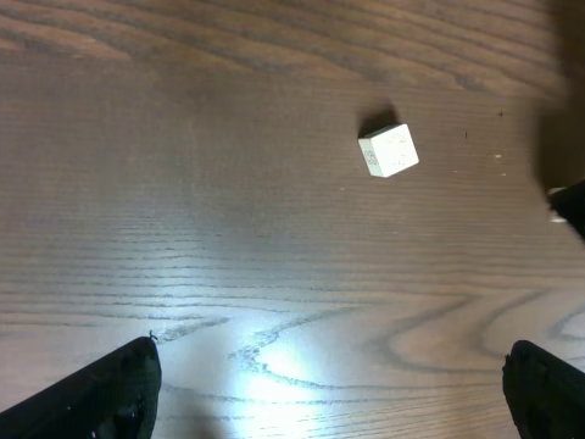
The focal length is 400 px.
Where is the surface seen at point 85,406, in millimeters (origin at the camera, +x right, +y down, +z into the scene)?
(-36, 33, 72)

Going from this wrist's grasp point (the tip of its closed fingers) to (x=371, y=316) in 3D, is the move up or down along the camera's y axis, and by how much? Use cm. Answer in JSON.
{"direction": "down", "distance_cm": 4.8}

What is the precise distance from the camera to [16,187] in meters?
0.267

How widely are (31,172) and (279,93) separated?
0.553 ft

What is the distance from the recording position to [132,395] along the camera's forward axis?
8.7cm

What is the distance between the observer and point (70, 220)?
0.904 feet

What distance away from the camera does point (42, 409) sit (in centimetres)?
6.5

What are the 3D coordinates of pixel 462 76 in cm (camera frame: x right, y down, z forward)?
(13.9, -11.7, 31.0)

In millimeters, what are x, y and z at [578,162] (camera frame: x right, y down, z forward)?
(269, -54, 345)

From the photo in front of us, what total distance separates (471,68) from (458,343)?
0.792 feet

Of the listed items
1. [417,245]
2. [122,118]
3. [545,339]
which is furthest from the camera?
[545,339]

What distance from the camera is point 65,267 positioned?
11.02 inches

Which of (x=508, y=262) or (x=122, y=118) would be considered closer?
(x=122, y=118)

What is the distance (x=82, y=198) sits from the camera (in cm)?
27.5

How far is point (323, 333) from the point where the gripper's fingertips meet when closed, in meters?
0.236

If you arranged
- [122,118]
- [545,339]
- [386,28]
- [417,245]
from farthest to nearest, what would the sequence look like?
[545,339], [417,245], [386,28], [122,118]

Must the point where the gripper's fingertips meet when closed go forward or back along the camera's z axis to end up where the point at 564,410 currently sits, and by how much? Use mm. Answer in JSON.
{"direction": "back", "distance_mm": 28}

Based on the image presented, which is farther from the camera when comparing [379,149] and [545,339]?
[545,339]

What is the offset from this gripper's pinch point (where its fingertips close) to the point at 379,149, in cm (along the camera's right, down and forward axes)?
(5.3, -8.3, 18.1)

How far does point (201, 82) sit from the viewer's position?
0.908 ft

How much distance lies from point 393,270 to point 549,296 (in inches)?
6.85

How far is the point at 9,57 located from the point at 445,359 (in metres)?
0.395

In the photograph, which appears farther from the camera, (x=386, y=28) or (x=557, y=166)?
(x=557, y=166)

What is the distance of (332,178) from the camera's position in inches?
11.97

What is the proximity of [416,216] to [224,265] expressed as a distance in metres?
0.158

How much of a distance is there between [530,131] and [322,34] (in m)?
0.202

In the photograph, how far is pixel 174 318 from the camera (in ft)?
0.981
